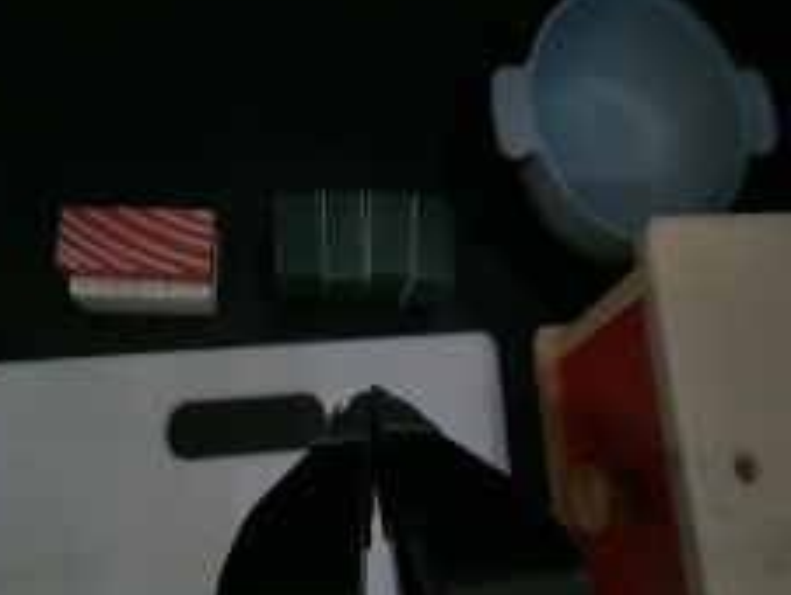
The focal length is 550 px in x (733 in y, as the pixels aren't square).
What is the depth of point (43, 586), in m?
0.272
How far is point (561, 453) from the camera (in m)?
0.280
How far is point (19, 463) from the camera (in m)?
0.285
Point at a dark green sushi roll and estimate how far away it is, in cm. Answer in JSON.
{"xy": [362, 239], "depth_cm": 28.4}
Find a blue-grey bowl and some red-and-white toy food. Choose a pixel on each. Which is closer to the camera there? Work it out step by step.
Blue-grey bowl: at (635, 113), depth ≈ 35.4 cm
Red-and-white toy food: at (134, 250), depth ≈ 28.7 cm
Comparison: 28.7 < 35.4
Answer: red-and-white toy food
